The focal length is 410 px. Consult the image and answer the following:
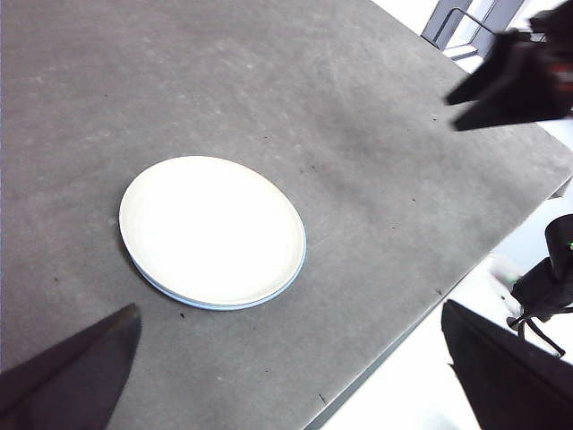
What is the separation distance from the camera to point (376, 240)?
55.3 cm

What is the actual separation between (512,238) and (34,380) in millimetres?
688

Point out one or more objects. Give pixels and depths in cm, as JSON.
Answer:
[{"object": "white plate", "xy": [212, 228], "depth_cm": 47.5}, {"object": "black stand", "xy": [546, 287], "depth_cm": 51.2}]

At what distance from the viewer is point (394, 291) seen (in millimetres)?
506

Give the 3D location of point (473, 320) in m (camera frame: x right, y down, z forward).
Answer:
(0.046, 0.027, 0.105)

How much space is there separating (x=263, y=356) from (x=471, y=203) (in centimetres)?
44.8

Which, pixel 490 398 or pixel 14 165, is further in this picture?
pixel 14 165

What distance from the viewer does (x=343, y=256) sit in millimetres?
518

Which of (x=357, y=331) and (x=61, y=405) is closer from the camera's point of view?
(x=61, y=405)

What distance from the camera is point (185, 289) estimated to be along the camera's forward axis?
0.41 metres

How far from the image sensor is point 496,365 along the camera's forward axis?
0.305ft

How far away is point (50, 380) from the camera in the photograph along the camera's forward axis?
8.3 centimetres

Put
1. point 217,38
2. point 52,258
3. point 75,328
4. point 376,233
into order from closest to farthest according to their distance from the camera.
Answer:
point 75,328
point 52,258
point 376,233
point 217,38

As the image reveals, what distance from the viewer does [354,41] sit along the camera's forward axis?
93.7 cm

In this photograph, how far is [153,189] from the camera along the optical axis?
0.47m

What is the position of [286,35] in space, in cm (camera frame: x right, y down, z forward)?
(-1.5, -37.9, 85.8)

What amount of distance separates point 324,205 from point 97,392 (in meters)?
0.48

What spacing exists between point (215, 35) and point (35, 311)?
59.4cm
